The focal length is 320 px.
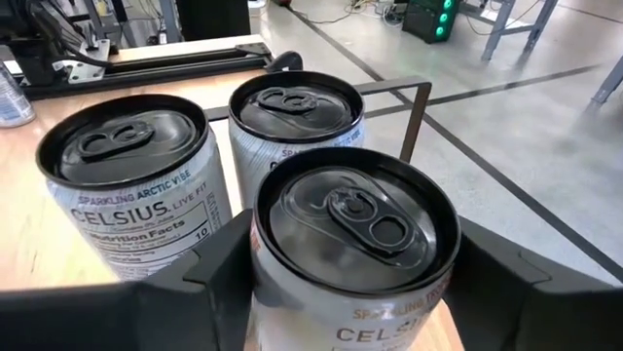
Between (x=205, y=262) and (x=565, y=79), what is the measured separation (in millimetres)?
3211

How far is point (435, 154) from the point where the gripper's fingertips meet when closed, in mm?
1792

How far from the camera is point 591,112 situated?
210.5 cm

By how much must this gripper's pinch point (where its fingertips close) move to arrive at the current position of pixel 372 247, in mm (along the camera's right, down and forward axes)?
(5, -1, -32)

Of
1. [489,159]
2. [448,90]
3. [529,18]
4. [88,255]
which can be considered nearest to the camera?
[88,255]

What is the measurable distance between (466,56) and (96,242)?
124.60 inches

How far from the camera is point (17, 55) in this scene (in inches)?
18.54

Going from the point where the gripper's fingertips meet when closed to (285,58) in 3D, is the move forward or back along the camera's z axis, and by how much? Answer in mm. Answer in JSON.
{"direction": "forward", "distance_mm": 459}

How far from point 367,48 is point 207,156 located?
2969mm

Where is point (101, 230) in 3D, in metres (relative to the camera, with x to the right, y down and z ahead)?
(-0.068, 0.019, 0.102)

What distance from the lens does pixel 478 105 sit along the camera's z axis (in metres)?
2.15

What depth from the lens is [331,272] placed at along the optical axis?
0.07 metres

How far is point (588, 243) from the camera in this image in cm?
134.7

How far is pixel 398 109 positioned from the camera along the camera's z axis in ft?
6.90

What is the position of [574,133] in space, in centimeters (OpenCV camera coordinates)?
(164.3, -25.0, 194.0)

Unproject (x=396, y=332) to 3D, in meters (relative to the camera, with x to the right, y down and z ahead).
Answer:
(0.021, 0.039, 0.077)

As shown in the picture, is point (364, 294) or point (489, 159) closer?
point (364, 294)

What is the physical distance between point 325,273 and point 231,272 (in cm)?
2.4

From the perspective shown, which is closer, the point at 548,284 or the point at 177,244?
the point at 548,284

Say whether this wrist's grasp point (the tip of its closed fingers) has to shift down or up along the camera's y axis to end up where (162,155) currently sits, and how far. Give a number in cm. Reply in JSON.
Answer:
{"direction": "up", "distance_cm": 2.4}

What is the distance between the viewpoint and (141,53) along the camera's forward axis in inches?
25.03

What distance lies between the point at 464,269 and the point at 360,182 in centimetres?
3.7

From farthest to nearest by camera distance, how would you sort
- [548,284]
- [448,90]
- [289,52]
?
[448,90] → [289,52] → [548,284]

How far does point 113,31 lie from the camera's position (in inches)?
96.69

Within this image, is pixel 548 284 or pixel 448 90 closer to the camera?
pixel 548 284

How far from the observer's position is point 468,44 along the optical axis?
2.92 m

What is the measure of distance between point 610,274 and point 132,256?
174.3 centimetres
